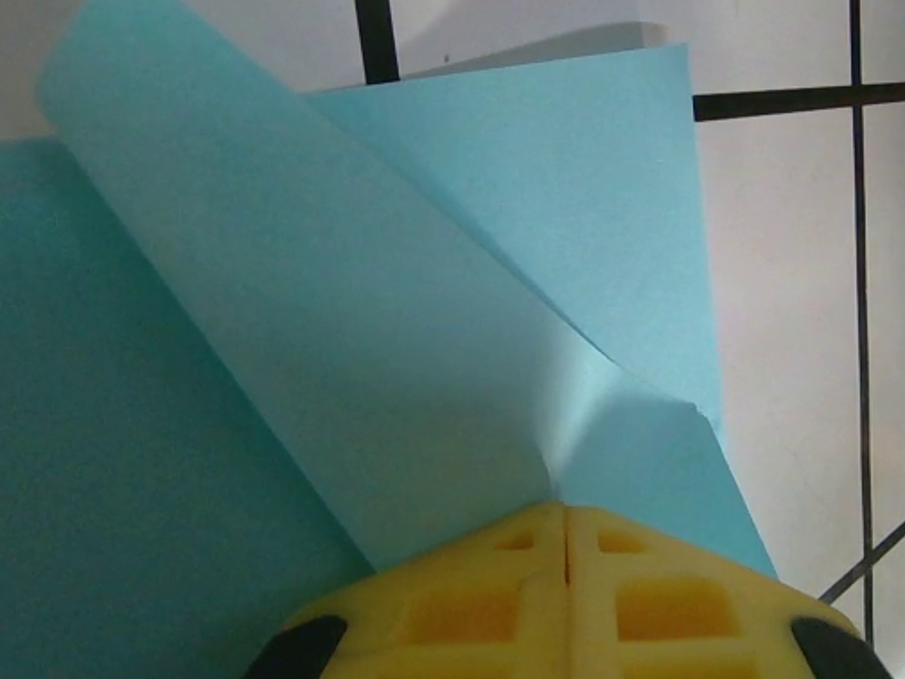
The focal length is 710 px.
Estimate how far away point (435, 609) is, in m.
0.072
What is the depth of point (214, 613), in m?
0.067
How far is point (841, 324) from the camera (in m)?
0.140
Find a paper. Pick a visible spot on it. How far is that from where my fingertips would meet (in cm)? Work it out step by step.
Where the fingertips would meet: at (556, 543), depth ≈ 9.4 cm
Paper: at (419, 374), depth ≈ 7.7 cm
Ahead = object depth - fingertip depth = 7.7 - 9.4 = -1.7 cm
Right of the fingertips ≈ -1.5 cm
Down from the fingertips ≈ -2.4 cm
Total distance = √(ahead² + right² + down²) = √((-1.7)² + (-1.5)² + (-2.4)²) = 3.3 cm
